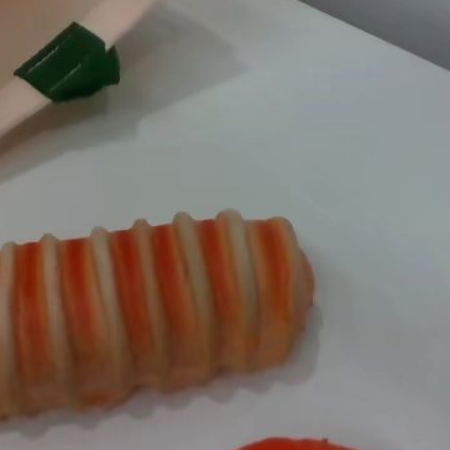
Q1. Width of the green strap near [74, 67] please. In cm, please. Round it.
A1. 4 centimeters.

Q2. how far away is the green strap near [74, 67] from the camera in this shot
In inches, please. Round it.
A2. 14 inches.

